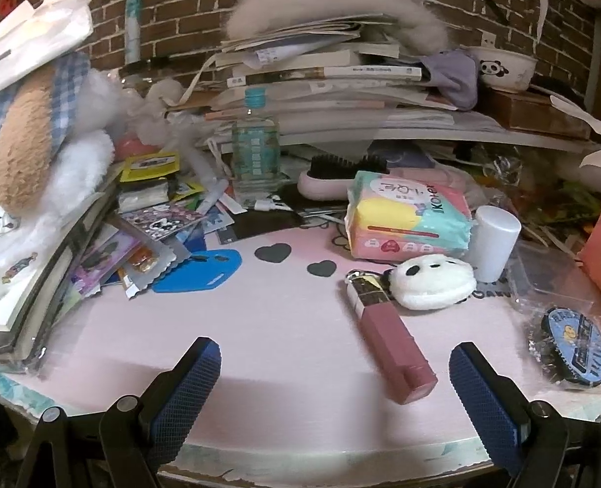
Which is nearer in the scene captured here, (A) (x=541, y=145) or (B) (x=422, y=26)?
(A) (x=541, y=145)

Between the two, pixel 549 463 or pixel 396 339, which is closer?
pixel 549 463

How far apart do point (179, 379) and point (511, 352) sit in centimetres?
19.2

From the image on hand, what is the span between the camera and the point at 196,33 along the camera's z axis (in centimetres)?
54.0

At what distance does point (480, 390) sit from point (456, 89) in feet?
1.353

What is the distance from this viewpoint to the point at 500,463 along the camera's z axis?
0.171 ft

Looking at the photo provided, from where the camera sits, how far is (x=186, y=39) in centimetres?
54.7

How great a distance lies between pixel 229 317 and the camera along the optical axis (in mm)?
187

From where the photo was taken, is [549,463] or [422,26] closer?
[549,463]

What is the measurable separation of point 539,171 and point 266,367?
1.568ft

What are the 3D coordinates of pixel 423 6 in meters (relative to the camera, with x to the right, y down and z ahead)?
(0.200, -0.425, 0.380)

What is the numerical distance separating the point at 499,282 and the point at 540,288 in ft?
0.147

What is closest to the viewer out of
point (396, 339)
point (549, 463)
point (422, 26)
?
point (549, 463)

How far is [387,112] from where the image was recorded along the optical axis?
317mm

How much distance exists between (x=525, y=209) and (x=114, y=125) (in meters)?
0.552

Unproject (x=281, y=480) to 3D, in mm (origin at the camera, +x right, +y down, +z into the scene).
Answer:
(-12, 106, 106)

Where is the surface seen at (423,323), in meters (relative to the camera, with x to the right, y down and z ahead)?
(0.079, 0.052, 0.181)

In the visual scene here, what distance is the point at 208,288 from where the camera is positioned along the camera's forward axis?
208 mm

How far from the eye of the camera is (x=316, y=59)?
337 mm

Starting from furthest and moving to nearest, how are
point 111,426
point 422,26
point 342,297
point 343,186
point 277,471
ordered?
point 422,26
point 343,186
point 342,297
point 277,471
point 111,426

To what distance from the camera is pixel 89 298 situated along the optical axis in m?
0.193

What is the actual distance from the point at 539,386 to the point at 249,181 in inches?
12.93

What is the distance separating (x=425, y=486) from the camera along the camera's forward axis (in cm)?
10.2
